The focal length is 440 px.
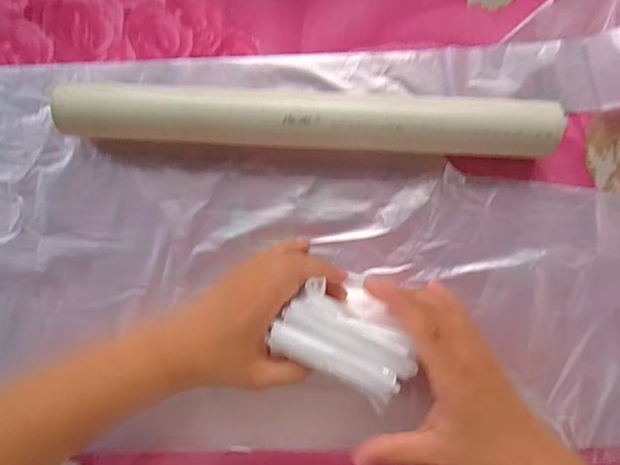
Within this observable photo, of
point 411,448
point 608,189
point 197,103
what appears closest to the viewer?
point 411,448

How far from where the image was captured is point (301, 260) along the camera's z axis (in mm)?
284

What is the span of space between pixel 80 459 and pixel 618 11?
1.783 ft

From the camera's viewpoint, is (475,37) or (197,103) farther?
(475,37)

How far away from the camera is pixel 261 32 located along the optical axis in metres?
0.345

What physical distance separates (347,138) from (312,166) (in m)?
0.043

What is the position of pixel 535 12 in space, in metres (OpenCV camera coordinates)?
(0.174, -0.169, 0.337)

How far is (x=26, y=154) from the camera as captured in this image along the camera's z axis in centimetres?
34.8

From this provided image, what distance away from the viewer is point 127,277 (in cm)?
34.6

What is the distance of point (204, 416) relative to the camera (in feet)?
1.122

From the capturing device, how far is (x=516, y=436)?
0.850 ft

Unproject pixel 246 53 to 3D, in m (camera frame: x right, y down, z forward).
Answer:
(-0.050, -0.142, 0.346)

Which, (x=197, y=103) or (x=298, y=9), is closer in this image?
(x=197, y=103)

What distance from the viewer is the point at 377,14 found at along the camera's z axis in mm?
344

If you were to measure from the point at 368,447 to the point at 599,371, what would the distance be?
7.64 inches

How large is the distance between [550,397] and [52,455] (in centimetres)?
34.5

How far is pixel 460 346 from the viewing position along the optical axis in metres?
0.269

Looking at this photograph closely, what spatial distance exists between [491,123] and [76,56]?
32.2 centimetres

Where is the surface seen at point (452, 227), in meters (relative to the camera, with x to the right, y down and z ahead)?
(0.110, -0.004, 0.338)

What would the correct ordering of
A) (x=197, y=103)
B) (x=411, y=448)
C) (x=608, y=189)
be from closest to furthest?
1. (x=411, y=448)
2. (x=197, y=103)
3. (x=608, y=189)

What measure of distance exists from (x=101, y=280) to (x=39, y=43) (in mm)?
195

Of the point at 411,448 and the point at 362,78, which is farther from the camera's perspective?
the point at 362,78

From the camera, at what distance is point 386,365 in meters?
0.272
